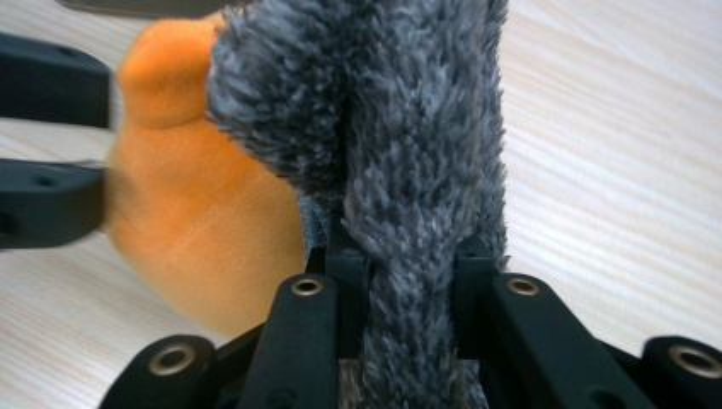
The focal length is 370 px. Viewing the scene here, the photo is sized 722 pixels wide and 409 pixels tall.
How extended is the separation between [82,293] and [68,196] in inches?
5.06

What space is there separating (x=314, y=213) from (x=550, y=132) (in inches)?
8.18

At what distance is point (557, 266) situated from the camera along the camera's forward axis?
0.208 m

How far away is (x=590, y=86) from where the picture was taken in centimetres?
25.8

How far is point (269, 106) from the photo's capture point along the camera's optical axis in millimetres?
67

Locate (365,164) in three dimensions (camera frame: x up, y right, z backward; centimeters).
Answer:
(0.8, 0.1, -7.3)

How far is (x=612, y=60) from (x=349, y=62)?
0.936ft

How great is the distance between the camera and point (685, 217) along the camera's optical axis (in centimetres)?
22.8

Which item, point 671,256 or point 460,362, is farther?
point 671,256

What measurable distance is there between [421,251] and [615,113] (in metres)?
0.253

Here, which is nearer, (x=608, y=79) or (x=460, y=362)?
(x=460, y=362)

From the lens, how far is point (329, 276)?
0.076 meters

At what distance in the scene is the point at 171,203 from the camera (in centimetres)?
10.0

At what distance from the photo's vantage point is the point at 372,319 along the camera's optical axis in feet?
0.249

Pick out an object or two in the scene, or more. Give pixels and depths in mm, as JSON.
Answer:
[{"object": "orange plush", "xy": [205, 224], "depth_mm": 100}]

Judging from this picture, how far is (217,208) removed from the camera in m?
0.100

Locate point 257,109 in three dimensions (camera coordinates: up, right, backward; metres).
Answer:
(0.017, -0.018, -0.067)

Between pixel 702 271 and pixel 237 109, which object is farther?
pixel 702 271
